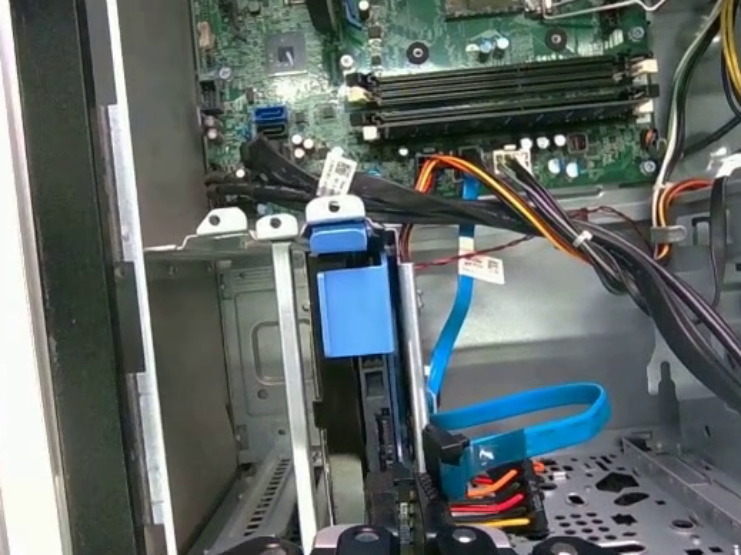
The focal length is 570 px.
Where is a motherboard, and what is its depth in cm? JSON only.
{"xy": [390, 49], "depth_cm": 30.9}
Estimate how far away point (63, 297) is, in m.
0.155
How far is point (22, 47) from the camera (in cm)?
15.3
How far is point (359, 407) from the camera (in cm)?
17.7
